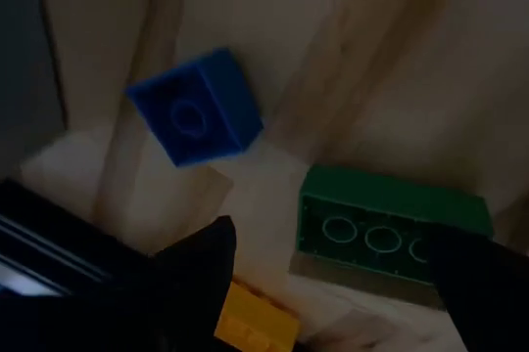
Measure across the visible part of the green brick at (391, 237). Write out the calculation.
True size: about 3.5 cm
Edges: (384, 273), (403, 181)
Size in the image = sqrt((403 - 384)^2 + (273 - 181)^2) = 94 px
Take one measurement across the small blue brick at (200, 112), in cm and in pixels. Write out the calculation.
True size: about 3.6 cm
Edges: (154, 132), (249, 92)
Size in the image = sqrt((249 - 154)^2 + (132 - 92)^2) = 103 px
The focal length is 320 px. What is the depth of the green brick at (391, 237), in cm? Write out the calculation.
Depth = focal length * true size / size in the image = 320 * 3.5 / 94 = 11.9 cm
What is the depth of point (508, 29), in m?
0.09
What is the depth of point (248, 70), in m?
0.11
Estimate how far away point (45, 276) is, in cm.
22.1
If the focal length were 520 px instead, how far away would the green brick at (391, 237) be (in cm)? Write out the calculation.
Depth = focal length * true size / size in the image = 520 * 3.5 / 94 = 19.4 cm
